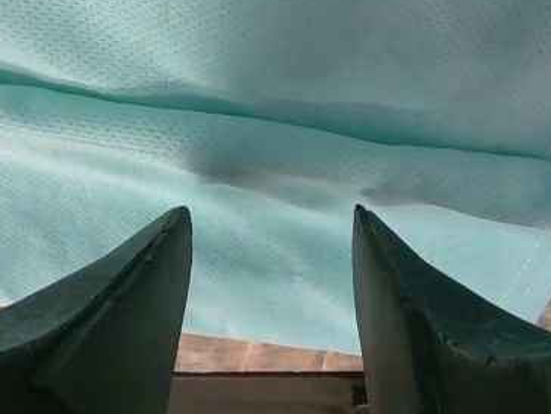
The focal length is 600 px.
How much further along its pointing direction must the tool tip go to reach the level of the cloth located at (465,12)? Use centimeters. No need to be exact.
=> approx. 1 cm
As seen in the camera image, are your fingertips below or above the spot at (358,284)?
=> above
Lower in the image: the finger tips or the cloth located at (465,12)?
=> the finger tips
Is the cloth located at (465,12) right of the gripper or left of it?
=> right
